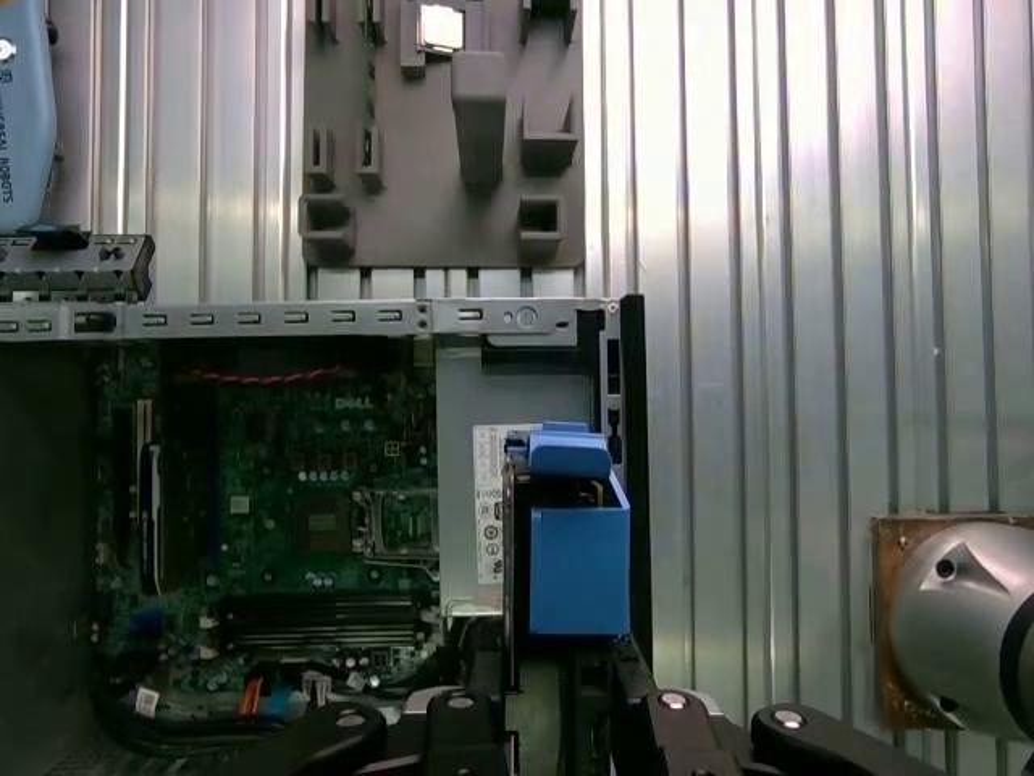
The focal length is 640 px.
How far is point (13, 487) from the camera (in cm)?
36.0
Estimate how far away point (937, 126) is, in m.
0.492
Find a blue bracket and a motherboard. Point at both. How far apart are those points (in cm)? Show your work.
Blue bracket: pixel (579, 542), depth: about 12.6 cm
Motherboard: pixel (267, 476), depth: about 44.8 cm
Difference across the image: about 19.0 cm
Depth difference = 44.8 - 12.6 = 32.2 cm
Total distance = sqrt(difference across the image^2 + depth difference^2) = sqrt(19.0^2 + 32.2^2) = 37.4 cm
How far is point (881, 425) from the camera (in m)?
0.480
